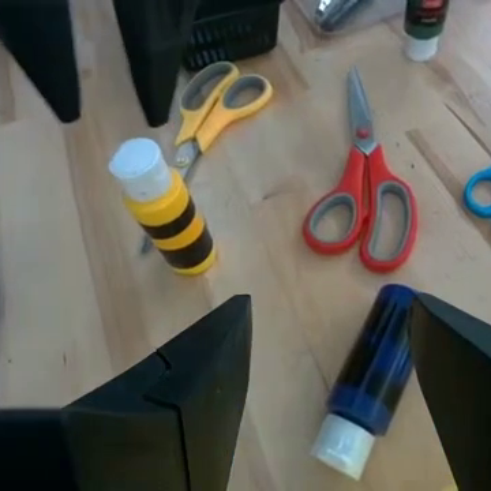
Q: How wide does the white cap at (344, 442) measure? Report lengths in m.
A: 0.025 metres
Q: What's the distance between the blue bottle at (377, 368) and the white cap at (344, 442)? Report lengths in m.
A: 0.039 metres
